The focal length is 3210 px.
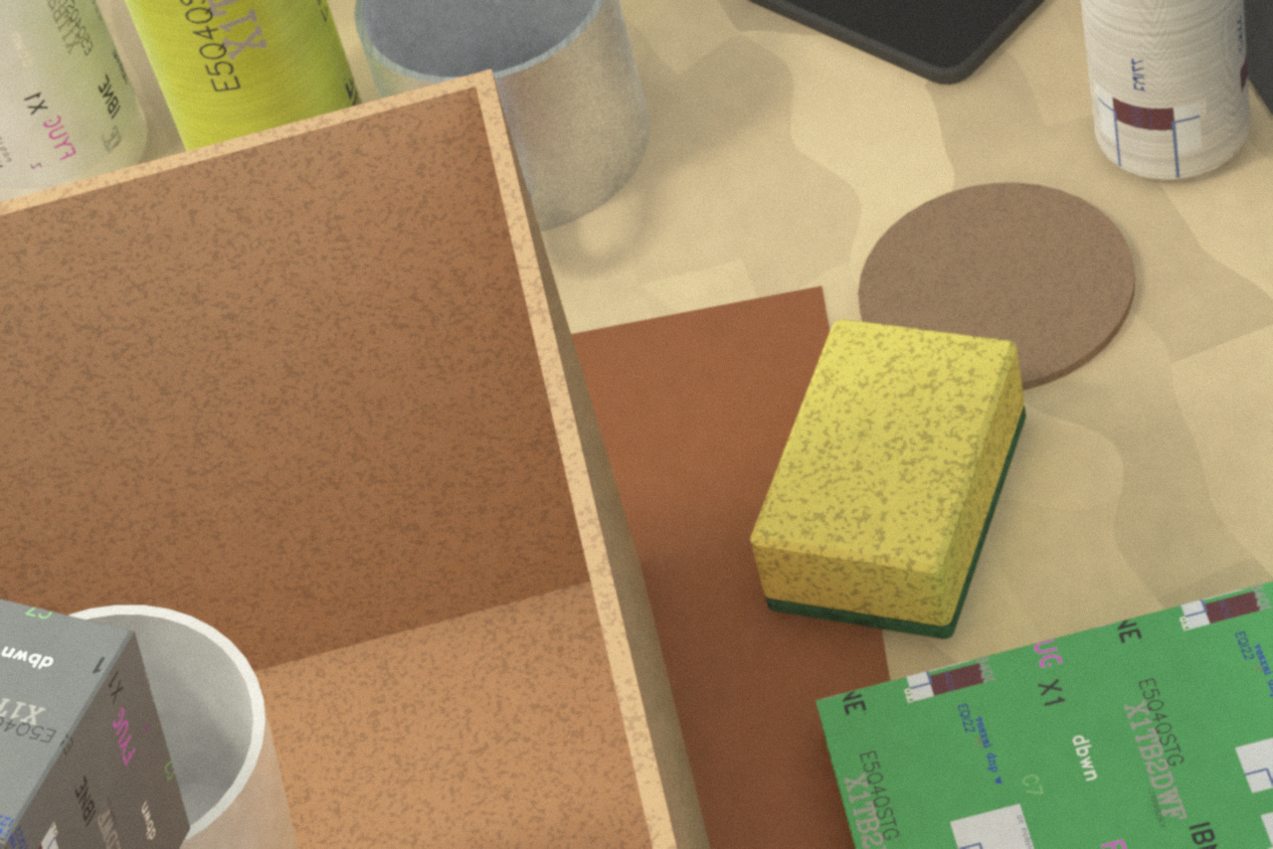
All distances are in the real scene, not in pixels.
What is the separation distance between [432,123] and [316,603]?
7.91 inches

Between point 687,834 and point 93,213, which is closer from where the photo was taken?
point 687,834

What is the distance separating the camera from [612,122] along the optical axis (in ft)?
3.695

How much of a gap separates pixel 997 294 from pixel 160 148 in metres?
0.333

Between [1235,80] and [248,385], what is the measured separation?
0.358 meters

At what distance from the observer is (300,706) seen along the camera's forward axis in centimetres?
101.8

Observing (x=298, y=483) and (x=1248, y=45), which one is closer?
(x=298, y=483)

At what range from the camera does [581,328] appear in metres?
1.106

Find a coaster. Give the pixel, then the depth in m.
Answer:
[1005, 274], 1.080 m

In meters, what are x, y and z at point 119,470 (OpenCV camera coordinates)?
(-0.153, 0.014, 0.951)

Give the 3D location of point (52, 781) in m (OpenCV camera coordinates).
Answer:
(-0.133, 0.081, 0.729)

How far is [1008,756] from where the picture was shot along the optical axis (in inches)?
36.86

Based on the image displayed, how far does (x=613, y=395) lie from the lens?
1083 mm

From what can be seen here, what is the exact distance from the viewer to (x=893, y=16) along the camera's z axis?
1166 millimetres

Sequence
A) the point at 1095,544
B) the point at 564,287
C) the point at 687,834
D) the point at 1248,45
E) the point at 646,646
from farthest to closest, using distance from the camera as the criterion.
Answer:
1. the point at 1248,45
2. the point at 564,287
3. the point at 1095,544
4. the point at 646,646
5. the point at 687,834

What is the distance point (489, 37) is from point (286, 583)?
27.2 cm

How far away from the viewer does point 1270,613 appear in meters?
0.952

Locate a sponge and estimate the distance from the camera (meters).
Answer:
[890,478], 0.989 meters

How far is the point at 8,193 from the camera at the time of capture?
1.188 m
